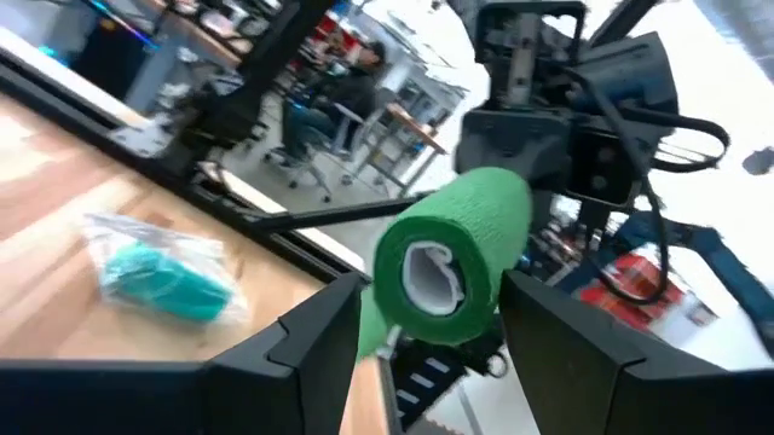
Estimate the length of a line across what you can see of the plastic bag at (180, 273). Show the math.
Real size ≈ 15.7 cm
Edge pixels: (90, 252), (236, 287)
Apparent size = sqrt((236 - 90)^2 + (287 - 252)^2) = 150 px
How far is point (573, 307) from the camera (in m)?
0.08
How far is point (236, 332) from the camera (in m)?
0.41
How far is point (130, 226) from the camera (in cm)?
41.8
